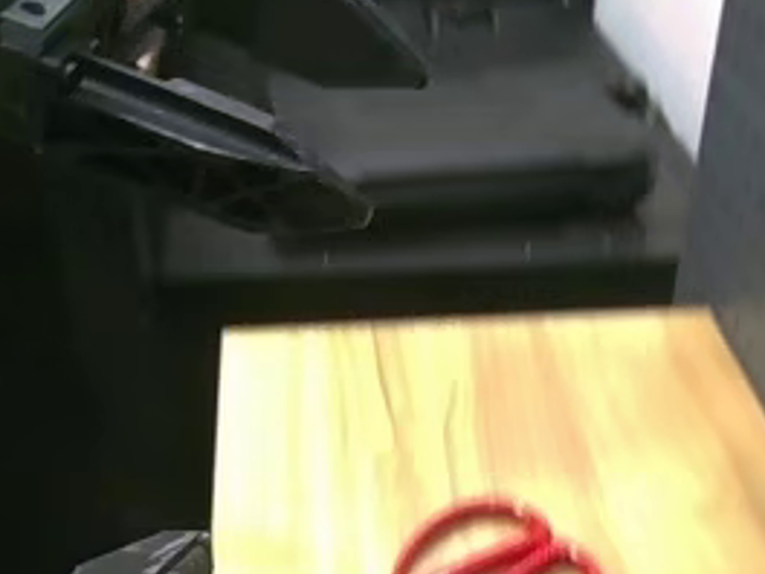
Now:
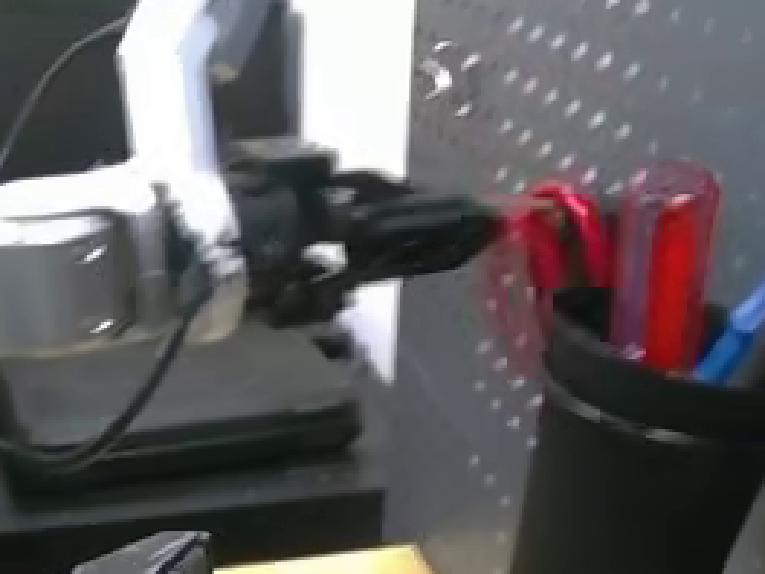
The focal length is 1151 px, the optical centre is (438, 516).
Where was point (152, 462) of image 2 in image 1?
[421, 209]
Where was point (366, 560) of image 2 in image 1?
[655, 326]
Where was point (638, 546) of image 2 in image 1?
out of view
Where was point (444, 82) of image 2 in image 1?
out of view
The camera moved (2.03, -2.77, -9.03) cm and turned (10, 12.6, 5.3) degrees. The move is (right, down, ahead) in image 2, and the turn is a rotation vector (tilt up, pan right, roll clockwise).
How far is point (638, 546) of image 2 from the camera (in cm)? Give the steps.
Match in image 1: out of view, so can't triangulate
Depth ≈ 32.7 cm
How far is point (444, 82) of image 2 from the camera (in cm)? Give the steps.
Match in image 1: out of view, so can't triangulate
Depth ≈ 66.1 cm
